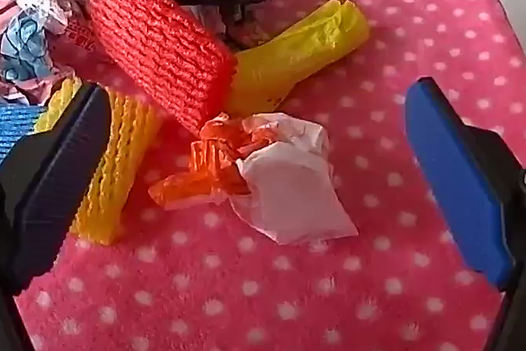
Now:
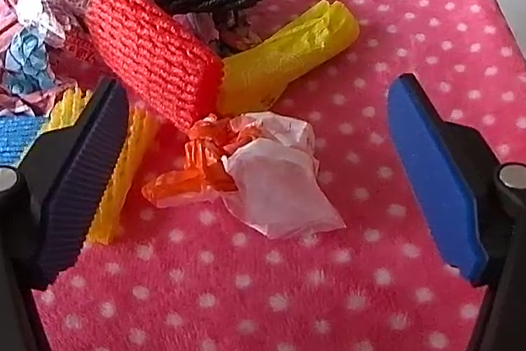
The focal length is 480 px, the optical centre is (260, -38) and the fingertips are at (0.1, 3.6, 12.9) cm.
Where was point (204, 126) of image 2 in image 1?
[216, 126]
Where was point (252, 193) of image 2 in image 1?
[266, 197]
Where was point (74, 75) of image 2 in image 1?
[72, 64]
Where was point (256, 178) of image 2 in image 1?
[272, 183]
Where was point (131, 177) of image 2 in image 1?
[133, 176]
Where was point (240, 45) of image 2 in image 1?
[247, 41]
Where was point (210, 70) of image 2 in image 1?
[224, 67]
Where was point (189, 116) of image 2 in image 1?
[197, 114]
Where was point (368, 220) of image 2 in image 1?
[379, 227]
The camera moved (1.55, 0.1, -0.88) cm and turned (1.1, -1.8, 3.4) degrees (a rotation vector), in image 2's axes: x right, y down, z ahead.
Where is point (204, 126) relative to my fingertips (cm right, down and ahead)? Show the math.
Same point in image 1: (216, 126)
Lens distortion: small
Without the rotation = (216, 126) rotated by (-1.1, 1.8, -3.4) degrees = (241, 138)
Parallax in x = 241 - 204 = 37 px
Pixels from centre = 241 - 260 = -19 px
Depth = (focal length * move right - pixels from centre * move ahead) / parallax = (480 * 1.55 - (-19) * (-0.88)) / 37 = (744 - 16.72) / 37 = 727.28 / 37 = 19.7 cm
Right of the camera ≈ -2.4 cm
Down from the camera ≈ 7.0 cm
Offset = (right, down, depth) - fingertips = (-2.4, 7.0, 19.7) - (0.1, 3.6, 12.9) = (-2.5, 3.4, 6.8) cm
Is that point where the fingertips would close? no
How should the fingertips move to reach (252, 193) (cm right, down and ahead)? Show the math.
Same point in image 1: (266, 197)
Lens distortion: large, but it mostly cancels out here
Without the rotation = (266, 197) rotated by (-1.1, 1.8, -3.4) degrees = (296, 208)
Parallax in x = 296 - 252 = 44 px
Pixels from centre = 296 - 260 = 36 px
Depth = (focal length * move right - pixels from centre * move ahead) / parallax = (480 * 1.55 - 36 * (-0.88)) / 44 = (744 - (-31.68)) / 44 = 775.68 / 44 = 17.6 cm
Right of the camera ≈ -0.3 cm
Down from the camera ≈ 9.2 cm
Offset = (right, down, depth) - fingertips = (-0.3, 9.2, 17.6) - (0.1, 3.6, 12.9) = (-0.4, 5.6, 4.7) cm
Is that point where the fingertips would close? no
